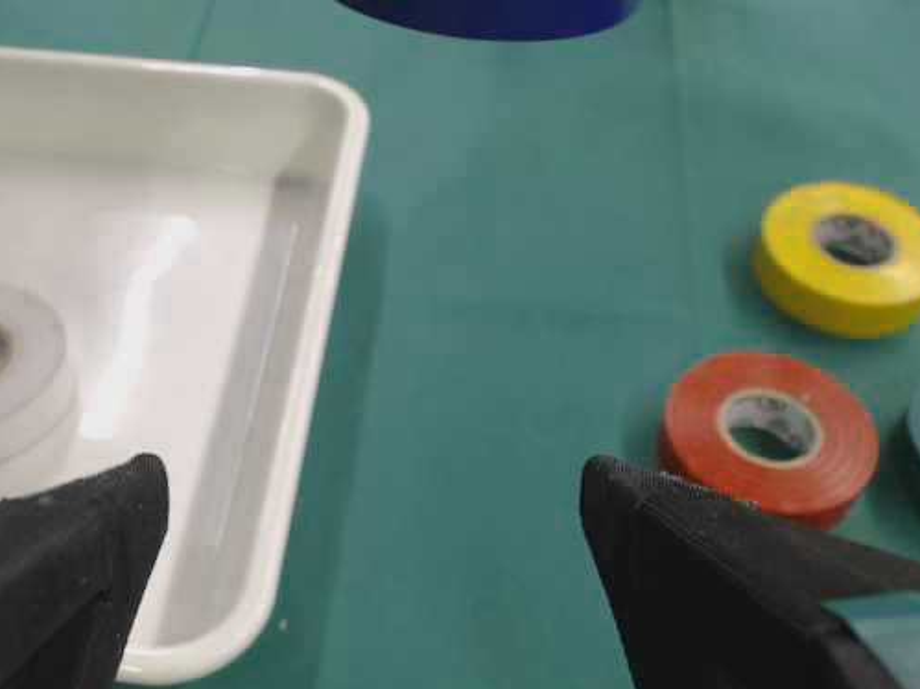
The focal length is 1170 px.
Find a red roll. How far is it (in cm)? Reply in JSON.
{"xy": [769, 395], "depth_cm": 42.9}
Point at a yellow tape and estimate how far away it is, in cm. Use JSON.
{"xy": [850, 258], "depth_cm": 50.3}
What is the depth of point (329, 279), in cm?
43.1
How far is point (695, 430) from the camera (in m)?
0.417
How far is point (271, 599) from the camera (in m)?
0.347
